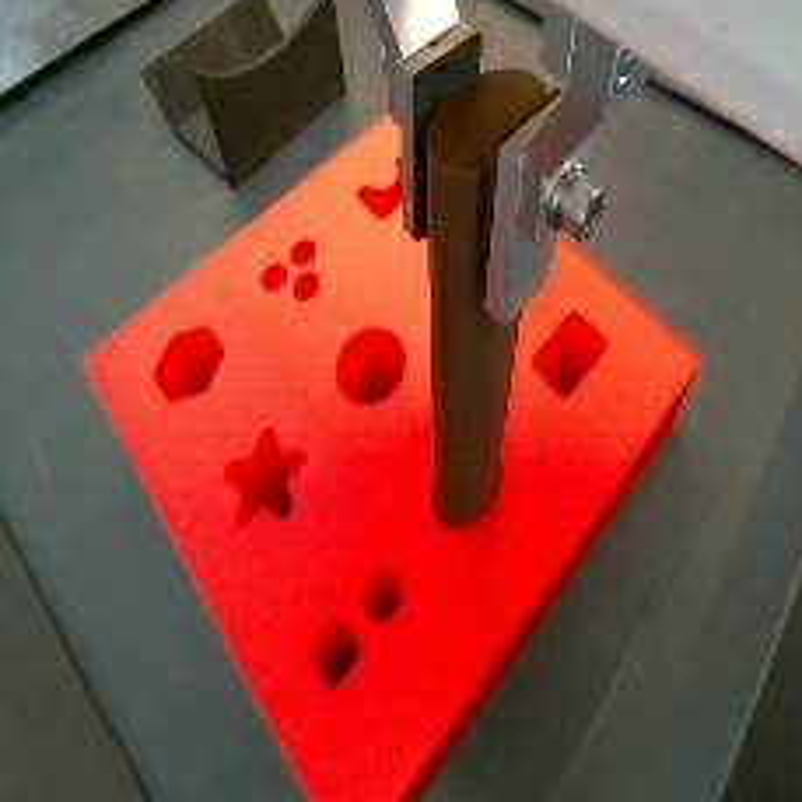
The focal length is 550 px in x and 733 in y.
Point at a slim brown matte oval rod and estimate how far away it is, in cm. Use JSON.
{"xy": [471, 351], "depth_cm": 15.9}
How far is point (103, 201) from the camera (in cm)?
41.7
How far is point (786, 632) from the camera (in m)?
0.26
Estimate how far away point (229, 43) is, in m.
0.46
